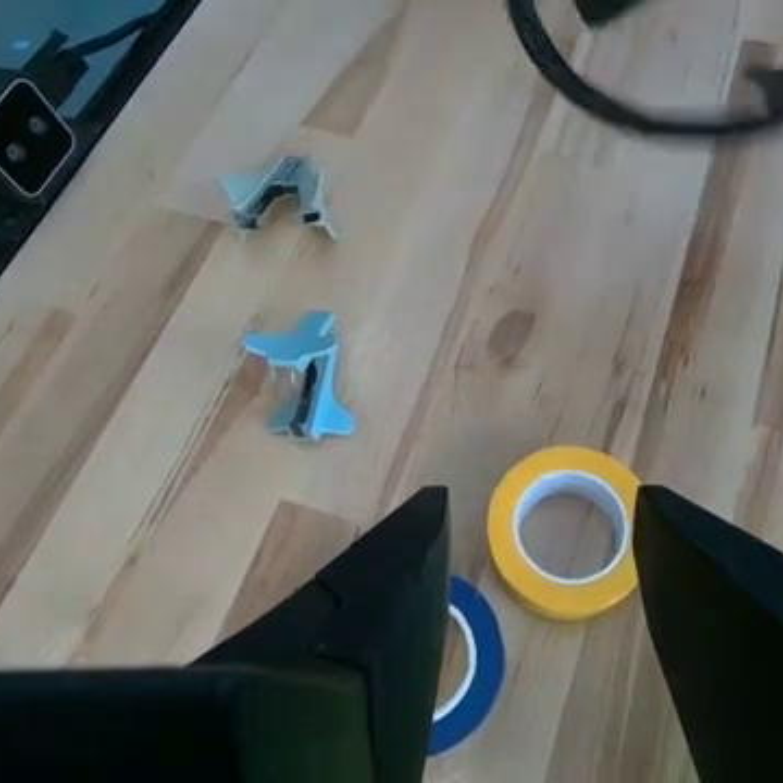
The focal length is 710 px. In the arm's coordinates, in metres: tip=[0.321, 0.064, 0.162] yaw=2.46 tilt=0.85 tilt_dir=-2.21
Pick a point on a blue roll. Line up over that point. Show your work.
Blue roll: pixel (473, 651)
Where the gripper would land: (539, 661)
Offset right in the picture ~ -0.023 m
Offset up in the picture ~ 0.000 m
Picture right, in the arm's axes = (cos(yaw), sin(yaw)) = (cos(2.46), sin(2.46)) = (-0.777, 0.630)
Picture up, in the arm's axes = (-sin(yaw), cos(yaw)) = (-0.630, -0.777)
Move = offset right * picture right + offset up * picture up = -0.023 * (-0.777, 0.630) + 0.000 * (-0.630, -0.777) = (0.018, -0.014) m
New position = tip + move = (0.321, 0.064) + (0.018, -0.014) = (0.339, 0.050) m
Length of the move = sqrt(0.018**2 + (-0.014)**2) = 0.023 m
Already lined up (within 0.02 m)? 0.023 >= 0.02, so no
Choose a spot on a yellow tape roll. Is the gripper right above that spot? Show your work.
Yellow tape roll: pixel (568, 529)
Where the gripper would land: (539, 661)
Offset right in the picture ~ 0.013 m
Offset up in the picture ~ 0.049 m
Picture right, in the arm's axes = (cos(yaw), sin(yaw)) = (cos(2.46), sin(2.46)) = (-0.777, 0.630)
Picture up, in the arm's axes = (-sin(yaw), cos(yaw)) = (-0.630, -0.777)
Move = offset right * picture right + offset up * picture up = 0.013 * (-0.777, 0.630) + 0.049 * (-0.630, -0.777) = (-0.041, -0.030) m
New position = tip + move = (0.321, 0.064) + (-0.041, -0.030) = (0.280, 0.034) m
Length of the move = sqrt((-0.041)**2 + (-0.030)**2) = 0.051 m
Lined up (within 0.02 m)? 0.051 >= 0.02, so no
